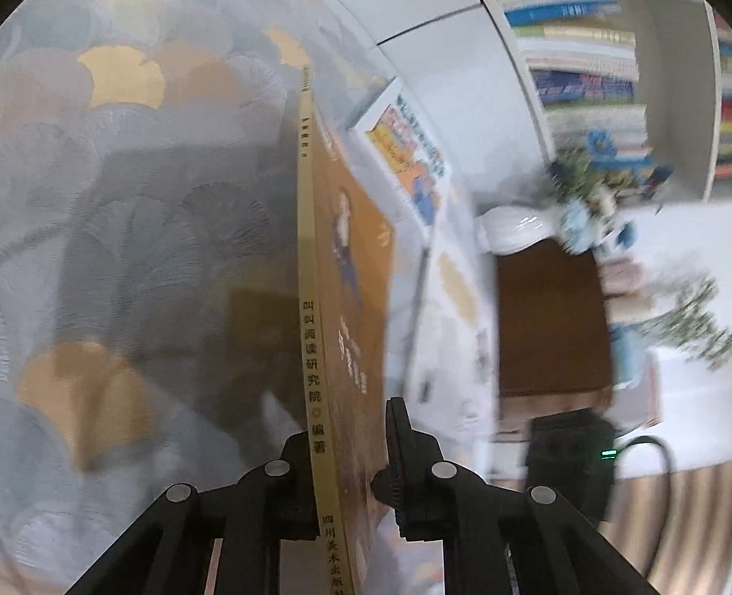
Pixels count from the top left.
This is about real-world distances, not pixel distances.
how far apart the spot at pixel (243,410) and the spot at pixel (298,424)
Roughly is fine. Don't use digits.
four centimetres

depth of the spot at pixel (243,410)
Roughly is fine. Don't use digits.
fourteen centimetres

distance camera the spot at pixel (233,132)
Roughly is fine. Don't use digits.
fifteen centimetres

closer one? the spot at pixel (242,174) / the spot at pixel (449,278)
the spot at pixel (242,174)

Work out which of the spot at pixel (527,474) and the spot at pixel (298,424) is closer to the camera.
the spot at pixel (298,424)

Depth reading at the spot at pixel (425,292)? Roughly is fine. Don't use digits.
thirty-one centimetres

Based on this photo, what's the distance between the spot at pixel (425,292) and the spot at pixel (242,174)? Roughly is fine. Don't use digits.
twenty-one centimetres

